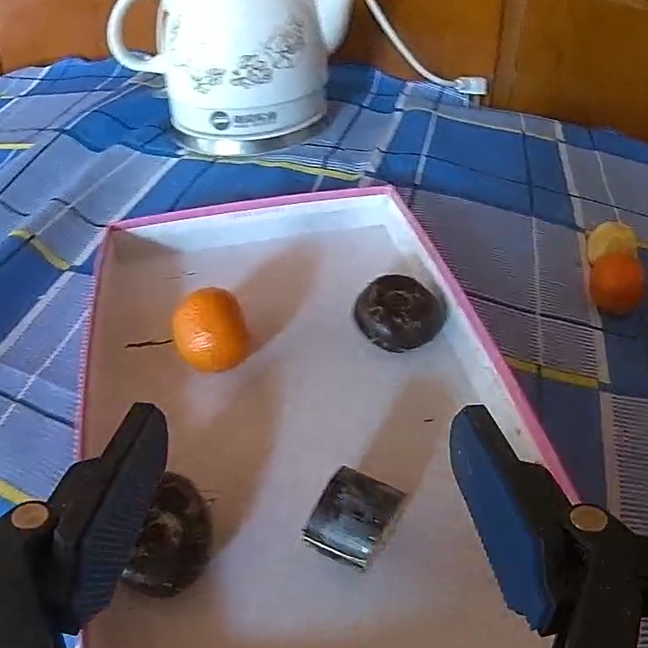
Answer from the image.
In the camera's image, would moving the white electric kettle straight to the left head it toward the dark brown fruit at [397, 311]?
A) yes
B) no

B)

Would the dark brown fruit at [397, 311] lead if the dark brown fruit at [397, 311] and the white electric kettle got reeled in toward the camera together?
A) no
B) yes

B)

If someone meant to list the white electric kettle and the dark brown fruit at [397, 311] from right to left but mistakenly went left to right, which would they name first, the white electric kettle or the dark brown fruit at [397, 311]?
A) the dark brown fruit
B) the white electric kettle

B)

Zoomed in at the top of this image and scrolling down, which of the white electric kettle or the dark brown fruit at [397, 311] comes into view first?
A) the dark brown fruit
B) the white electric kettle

B)

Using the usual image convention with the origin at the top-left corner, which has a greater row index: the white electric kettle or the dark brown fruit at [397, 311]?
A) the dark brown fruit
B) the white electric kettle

A)

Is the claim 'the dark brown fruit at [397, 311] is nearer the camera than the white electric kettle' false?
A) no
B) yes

A)

